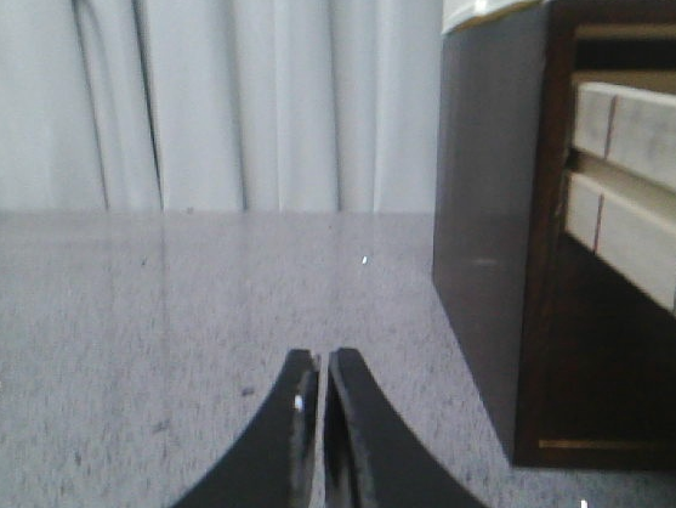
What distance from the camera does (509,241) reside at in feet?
0.934

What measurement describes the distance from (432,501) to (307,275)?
492 millimetres

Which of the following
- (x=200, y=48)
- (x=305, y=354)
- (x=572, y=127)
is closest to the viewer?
(x=305, y=354)

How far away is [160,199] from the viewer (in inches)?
31.53

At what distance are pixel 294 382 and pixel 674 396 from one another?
9.57 inches

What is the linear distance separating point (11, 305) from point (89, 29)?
1.336 feet

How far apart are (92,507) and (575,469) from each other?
0.723 ft

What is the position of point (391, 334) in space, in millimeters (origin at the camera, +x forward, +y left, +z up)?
(436, -38, -58)

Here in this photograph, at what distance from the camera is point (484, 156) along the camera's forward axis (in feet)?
1.093

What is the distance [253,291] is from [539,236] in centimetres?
31.5

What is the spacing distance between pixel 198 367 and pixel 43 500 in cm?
12.8

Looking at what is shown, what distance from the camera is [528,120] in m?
0.254

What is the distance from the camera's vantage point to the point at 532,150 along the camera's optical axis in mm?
249

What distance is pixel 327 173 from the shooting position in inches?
30.68

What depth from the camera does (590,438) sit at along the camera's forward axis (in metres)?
0.286

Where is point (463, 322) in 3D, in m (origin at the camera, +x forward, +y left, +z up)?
(0.404, -0.083, -0.045)

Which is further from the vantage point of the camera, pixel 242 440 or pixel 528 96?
pixel 528 96

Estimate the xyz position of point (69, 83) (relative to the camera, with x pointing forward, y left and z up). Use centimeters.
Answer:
(74.9, 34.1, 21.7)

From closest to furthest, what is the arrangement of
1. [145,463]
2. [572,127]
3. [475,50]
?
[572,127] < [145,463] < [475,50]

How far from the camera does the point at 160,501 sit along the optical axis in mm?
276

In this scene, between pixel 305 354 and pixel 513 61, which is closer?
pixel 305 354

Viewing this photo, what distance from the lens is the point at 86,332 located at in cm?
44.3

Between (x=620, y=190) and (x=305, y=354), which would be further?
(x=620, y=190)
